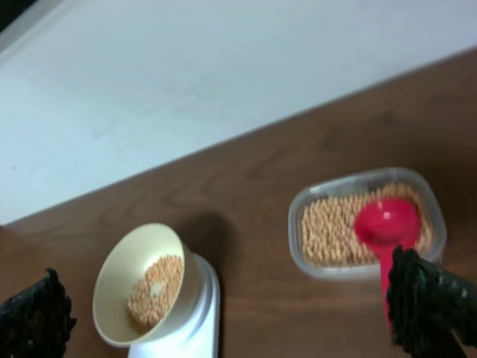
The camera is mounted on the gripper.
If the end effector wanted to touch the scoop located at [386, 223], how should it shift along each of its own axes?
188 millimeters right, 129 millimeters down and 237 millimeters forward
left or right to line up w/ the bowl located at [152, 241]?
left
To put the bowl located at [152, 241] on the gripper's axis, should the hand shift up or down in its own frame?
down
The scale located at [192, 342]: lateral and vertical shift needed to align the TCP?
35 millimeters left and 323 millimeters down
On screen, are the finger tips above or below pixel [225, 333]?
above
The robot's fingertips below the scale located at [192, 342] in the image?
no
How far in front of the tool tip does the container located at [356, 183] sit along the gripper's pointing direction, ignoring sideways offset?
284 millimeters
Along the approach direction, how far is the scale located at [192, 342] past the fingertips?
239 millimeters
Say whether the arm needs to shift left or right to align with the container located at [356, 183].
right
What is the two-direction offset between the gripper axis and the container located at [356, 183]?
168 millimeters right and 102 millimeters down
